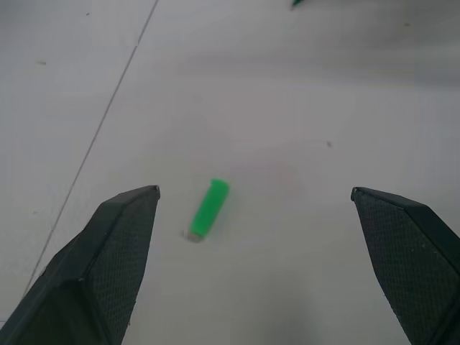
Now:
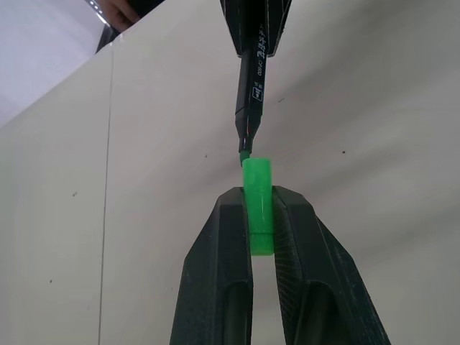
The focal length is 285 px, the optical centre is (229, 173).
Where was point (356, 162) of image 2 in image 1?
[412, 49]
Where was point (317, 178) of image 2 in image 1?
[373, 51]
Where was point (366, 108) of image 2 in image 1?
[441, 12]
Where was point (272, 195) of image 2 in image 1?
on the gripper
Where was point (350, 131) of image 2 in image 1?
[418, 26]
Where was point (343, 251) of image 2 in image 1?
on the gripper
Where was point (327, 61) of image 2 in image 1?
out of view
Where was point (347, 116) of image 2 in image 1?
[421, 14]
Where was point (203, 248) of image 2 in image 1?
on the gripper
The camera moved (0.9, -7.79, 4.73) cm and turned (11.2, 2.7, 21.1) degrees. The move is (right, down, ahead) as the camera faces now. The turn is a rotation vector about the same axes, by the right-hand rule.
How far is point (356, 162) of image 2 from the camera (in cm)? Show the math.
Match in image 1: (412, 49)
Lens distortion: small
Without the rotation = (412, 49) rotated by (-11.2, -2.7, -21.1) degrees = (339, 64)
Disparity in y = 64 - 162 = -98 px
Pixels from centre = 64 - 173 = -109 px
Depth = (focal length · move down - pixels from centre · move ahead) / disparity = (285 · (-7.79) - (-109) · 4.73) / (-98) = (-2220.15 - (-515.57)) / (-98) = -1704.58 / (-98) = 17.4 cm
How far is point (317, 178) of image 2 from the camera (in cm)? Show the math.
Match in image 1: (373, 51)
Lens distortion: small
Without the rotation = (373, 51) rotated by (-11.2, -2.7, -21.1) degrees = (308, 77)
Disparity in y = 77 - 178 = -101 px
Pixels from centre = 77 - 173 = -96 px
Depth = (focal length · move down - pixels from centre · move ahead) / disparity = (285 · (-7.79) - (-96) · 4.73) / (-101) = (-2220.15 - (-454.08)) / (-101) = -1766.07 / (-101) = 17.5 cm
